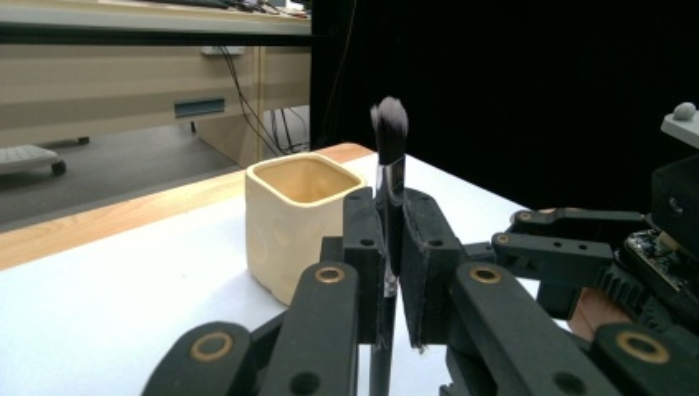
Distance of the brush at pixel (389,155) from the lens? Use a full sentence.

The distance between the lens and the brush at pixel (389,155) is 8.8 centimeters.

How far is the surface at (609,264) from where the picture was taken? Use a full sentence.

The surface at (609,264) sits 15.3 centimeters from the camera.

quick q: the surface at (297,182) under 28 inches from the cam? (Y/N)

Y

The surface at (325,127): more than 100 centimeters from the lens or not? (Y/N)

Y

